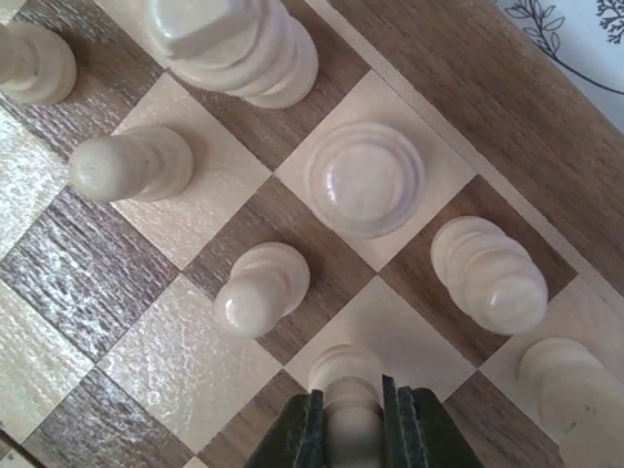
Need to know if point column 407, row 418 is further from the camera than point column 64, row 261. no
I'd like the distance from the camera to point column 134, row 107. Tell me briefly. About 11.8 centimetres.
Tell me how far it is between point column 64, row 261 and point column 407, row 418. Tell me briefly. I get 8.5 centimetres.
